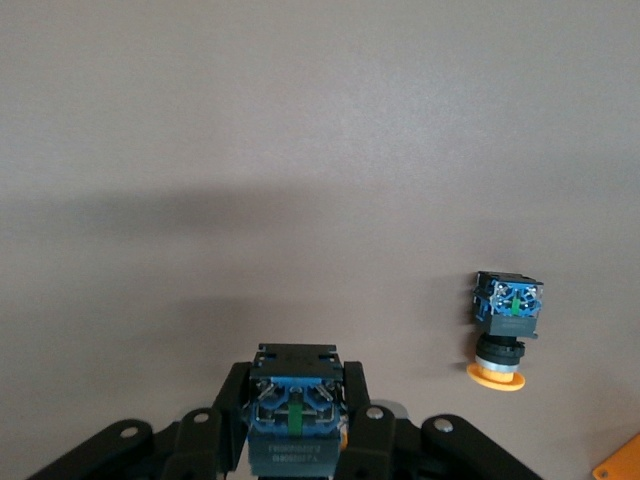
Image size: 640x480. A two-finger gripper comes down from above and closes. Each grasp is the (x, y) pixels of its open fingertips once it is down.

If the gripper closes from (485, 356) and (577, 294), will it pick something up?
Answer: No

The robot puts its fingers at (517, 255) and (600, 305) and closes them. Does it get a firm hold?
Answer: No

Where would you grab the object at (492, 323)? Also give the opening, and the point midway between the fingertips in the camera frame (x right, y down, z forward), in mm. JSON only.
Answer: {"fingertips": [[459, 321], [537, 326]], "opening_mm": 59, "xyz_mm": [127, 60, 278]}

